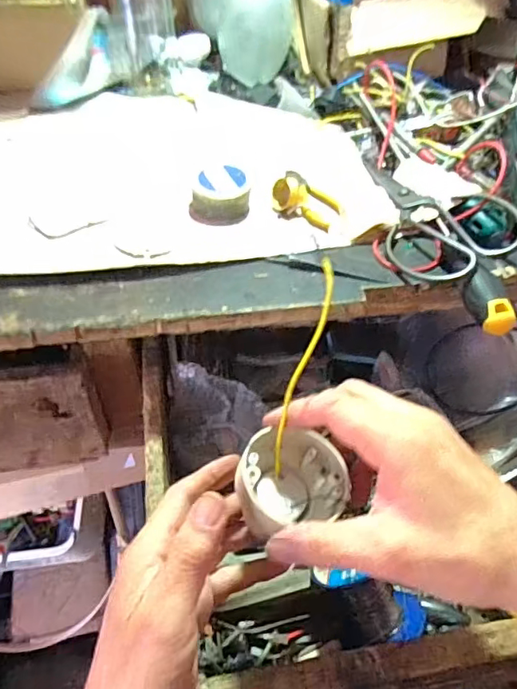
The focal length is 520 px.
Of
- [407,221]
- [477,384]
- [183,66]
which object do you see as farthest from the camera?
[183,66]

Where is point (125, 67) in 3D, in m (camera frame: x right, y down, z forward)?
(-0.159, -0.332, 0.629)

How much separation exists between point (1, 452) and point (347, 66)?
569 millimetres

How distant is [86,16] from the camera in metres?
0.572

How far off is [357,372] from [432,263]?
143mm

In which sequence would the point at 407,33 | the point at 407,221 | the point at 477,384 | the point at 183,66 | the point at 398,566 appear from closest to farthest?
the point at 398,566, the point at 407,221, the point at 477,384, the point at 407,33, the point at 183,66

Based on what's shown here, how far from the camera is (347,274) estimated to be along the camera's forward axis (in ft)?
1.400

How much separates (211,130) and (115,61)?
165 mm

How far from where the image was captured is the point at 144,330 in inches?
15.26

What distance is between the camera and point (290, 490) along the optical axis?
313 millimetres

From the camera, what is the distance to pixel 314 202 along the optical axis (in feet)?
1.584

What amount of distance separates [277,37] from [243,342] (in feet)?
1.209

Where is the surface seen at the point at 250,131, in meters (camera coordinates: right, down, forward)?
(-0.009, -0.231, 0.569)

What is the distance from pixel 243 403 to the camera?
457 mm

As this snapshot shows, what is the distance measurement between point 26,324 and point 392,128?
0.399 m

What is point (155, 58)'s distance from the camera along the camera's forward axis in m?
0.661

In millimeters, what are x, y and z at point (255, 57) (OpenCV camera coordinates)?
(-3, -336, 613)

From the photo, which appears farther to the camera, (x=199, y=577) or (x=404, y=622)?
(x=404, y=622)

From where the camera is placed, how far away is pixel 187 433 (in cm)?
47.6

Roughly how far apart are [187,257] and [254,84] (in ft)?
1.084

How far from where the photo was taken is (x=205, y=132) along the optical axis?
1.869ft

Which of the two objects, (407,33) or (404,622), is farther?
(407,33)

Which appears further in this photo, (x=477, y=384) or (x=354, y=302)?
(x=477, y=384)
